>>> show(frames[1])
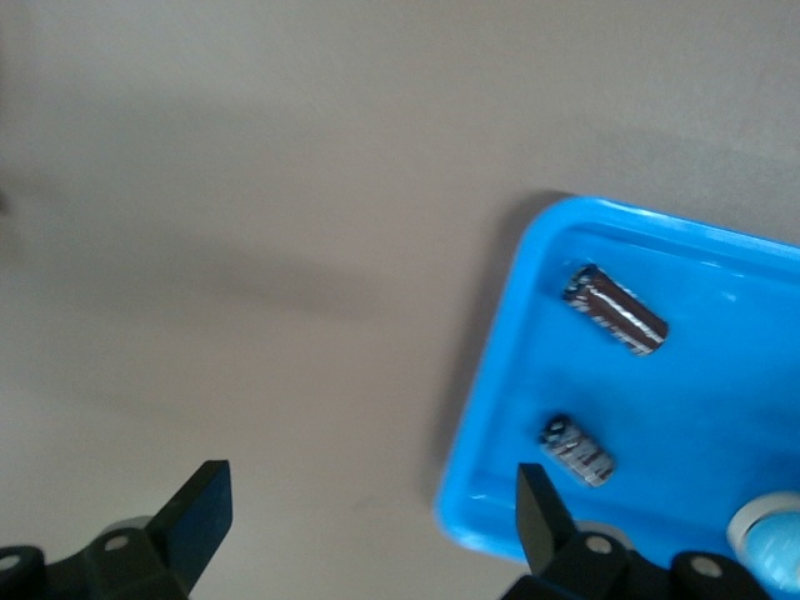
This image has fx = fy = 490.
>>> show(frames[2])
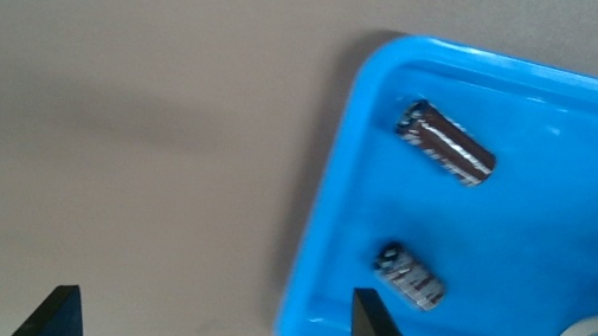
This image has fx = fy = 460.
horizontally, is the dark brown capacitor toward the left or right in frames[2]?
Right.
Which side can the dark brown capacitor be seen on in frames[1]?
Right.
